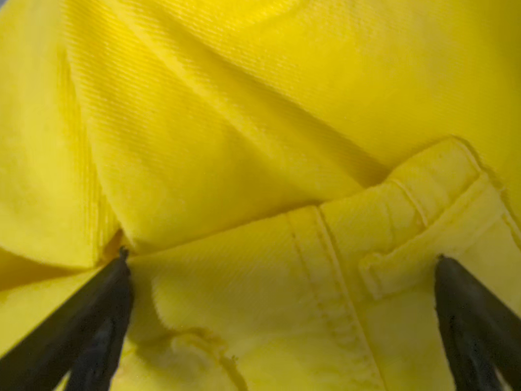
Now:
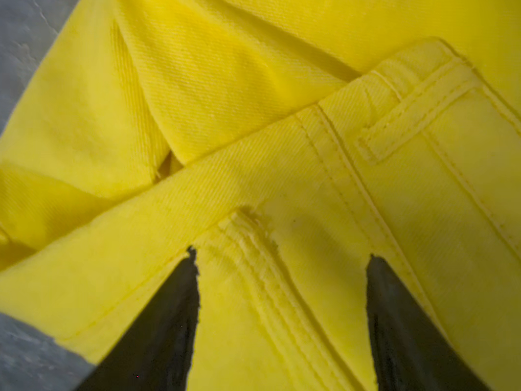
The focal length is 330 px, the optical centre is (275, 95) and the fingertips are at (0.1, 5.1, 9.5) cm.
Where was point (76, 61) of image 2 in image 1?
[8, 69]
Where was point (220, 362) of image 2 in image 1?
out of view
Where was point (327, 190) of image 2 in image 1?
[314, 324]
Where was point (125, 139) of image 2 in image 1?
[65, 203]
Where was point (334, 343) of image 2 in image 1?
out of view
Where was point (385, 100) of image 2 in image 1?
[408, 222]
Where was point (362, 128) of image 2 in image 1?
[374, 252]
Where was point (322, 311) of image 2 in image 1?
out of view
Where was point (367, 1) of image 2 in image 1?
[398, 79]
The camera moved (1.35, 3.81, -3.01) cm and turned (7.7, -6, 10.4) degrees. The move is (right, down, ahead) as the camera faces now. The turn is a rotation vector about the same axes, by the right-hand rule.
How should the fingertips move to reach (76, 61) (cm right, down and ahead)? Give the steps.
In image 1: (8, 69)
Lens distortion: small
With the camera's turn undone = (8, 69) rotated by (-7.7, 6, -10.4) degrees = (63, 156)
Disparity in y = 156 − 61 = 95 px
Pixels from centre = 156 − 95 = 61 px
Depth = (focal length × move down − pixels from centre × move ahead) / disparity = (330 × 3.81 − 61 × (-3.01)) / 95 = (1257.3 − (-183.61)) / 95 = 1440.91 / 95 = 15.2 cm
Right of the camera ≈ -9.2 cm
Down from the camera ≈ -1.4 cm
Offset = (right, down, depth) − fingertips = (-9.2, -1.4, 15.2) − (0.1, 5.1, 9.5) = (-9.3, -6.5, 5.7) cm
Is that point where the fingertips would close? no
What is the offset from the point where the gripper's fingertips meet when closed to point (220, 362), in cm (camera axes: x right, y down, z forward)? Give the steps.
In image 1: out of view, so can't triangulate
Depth ≈ 11.9 cm
Right of the camera ≈ -2.0 cm
Down from the camera ≈ 9.0 cm
Offset = (right, down, depth) − fingertips = (-2.0, 9.0, 11.9) − (0.1, 5.1, 9.5) = (-2.1, 3.9, 2.4) cm
Is that point where the fingertips would close? no
